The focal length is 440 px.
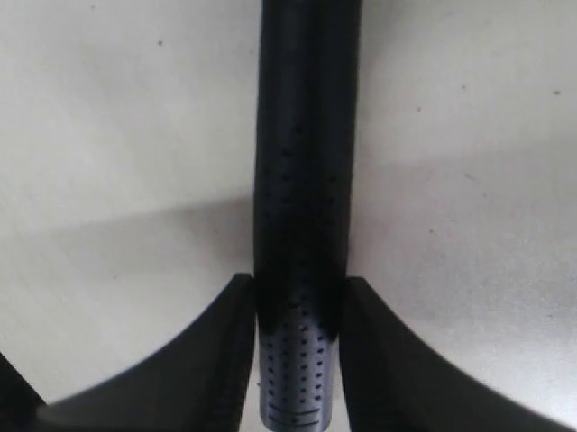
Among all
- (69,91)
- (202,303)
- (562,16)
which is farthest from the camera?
(202,303)

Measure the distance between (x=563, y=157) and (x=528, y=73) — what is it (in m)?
0.021

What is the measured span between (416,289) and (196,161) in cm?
6.7

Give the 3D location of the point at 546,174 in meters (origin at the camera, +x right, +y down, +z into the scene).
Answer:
(0.056, -0.005, 0.098)

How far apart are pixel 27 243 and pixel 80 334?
0.039 meters

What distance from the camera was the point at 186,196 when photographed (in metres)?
0.115

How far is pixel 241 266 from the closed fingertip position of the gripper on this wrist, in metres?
0.022

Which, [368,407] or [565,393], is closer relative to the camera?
[368,407]

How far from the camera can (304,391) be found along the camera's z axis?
11.7 centimetres

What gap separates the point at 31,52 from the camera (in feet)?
0.322

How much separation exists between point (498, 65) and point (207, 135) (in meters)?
0.062

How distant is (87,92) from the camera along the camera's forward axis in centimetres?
10.2

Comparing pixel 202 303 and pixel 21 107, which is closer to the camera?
pixel 21 107

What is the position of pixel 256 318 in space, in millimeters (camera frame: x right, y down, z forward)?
(-8, 31, 115)

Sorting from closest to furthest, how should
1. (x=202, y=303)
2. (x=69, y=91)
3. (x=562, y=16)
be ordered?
(x=562, y=16) < (x=69, y=91) < (x=202, y=303)

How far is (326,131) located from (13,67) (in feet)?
0.236

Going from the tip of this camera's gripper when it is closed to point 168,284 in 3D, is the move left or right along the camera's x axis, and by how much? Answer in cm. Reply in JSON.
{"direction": "left", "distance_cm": 3.8}

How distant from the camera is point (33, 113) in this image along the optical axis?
10.7cm

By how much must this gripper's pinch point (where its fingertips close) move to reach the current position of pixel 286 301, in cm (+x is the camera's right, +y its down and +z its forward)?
(-0.2, -0.9, -1.4)

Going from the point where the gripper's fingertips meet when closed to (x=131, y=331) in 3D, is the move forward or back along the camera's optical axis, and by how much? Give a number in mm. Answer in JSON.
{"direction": "forward", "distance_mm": 28}

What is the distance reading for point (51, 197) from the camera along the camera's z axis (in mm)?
121

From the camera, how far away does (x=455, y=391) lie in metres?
0.067

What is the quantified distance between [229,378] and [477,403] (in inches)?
1.54

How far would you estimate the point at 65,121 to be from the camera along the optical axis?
0.107m

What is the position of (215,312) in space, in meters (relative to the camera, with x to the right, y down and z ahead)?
(-0.015, 0.024, 0.092)

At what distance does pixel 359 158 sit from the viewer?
0.101 m

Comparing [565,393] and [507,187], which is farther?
[565,393]
